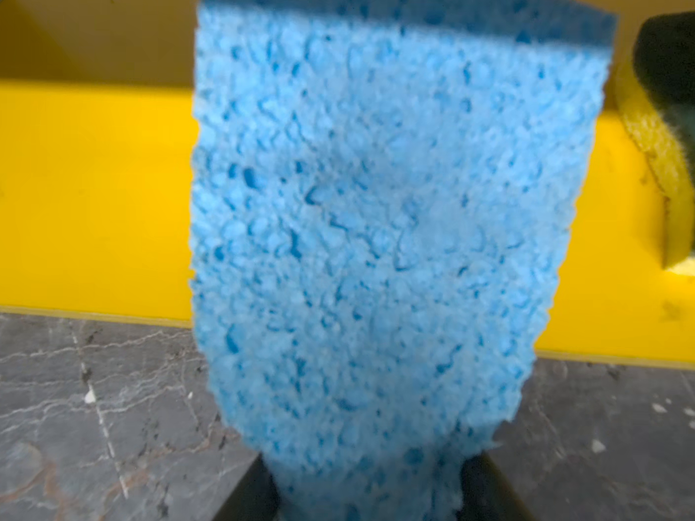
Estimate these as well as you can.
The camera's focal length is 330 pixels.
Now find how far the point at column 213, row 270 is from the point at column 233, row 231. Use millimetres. Estimated: 8 millimetres.
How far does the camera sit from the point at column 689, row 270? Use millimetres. The point at column 689, row 270 sits about 109 millimetres away.
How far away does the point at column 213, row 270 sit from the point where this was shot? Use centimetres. Approximately 6.7 centimetres.
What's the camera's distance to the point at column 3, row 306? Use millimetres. Roughly 135 millimetres.
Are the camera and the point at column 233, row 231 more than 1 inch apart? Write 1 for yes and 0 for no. 1
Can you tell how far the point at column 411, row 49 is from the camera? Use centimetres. The point at column 411, row 49 sits about 6.0 centimetres away.
